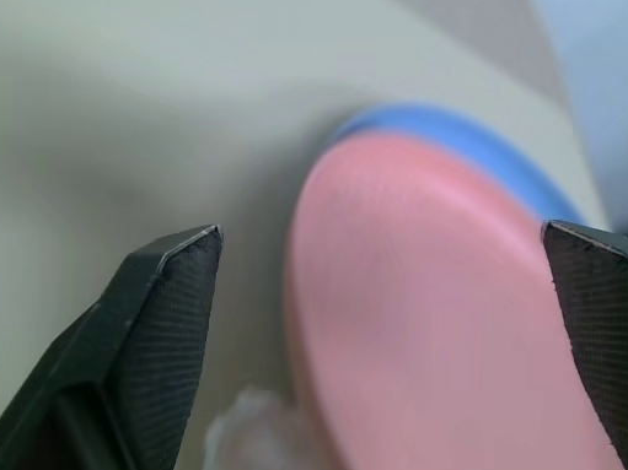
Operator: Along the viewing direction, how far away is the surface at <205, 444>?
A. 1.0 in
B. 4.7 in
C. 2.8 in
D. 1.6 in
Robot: B. 4.7 in
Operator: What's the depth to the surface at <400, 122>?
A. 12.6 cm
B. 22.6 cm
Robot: B. 22.6 cm
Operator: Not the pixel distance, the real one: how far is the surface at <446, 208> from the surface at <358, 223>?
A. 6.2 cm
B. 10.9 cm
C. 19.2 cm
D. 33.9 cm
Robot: A. 6.2 cm
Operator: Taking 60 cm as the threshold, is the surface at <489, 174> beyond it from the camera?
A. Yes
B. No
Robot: B. No
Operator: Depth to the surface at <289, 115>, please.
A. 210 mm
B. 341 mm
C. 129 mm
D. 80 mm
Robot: A. 210 mm
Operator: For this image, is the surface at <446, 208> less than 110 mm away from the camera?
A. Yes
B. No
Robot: B. No
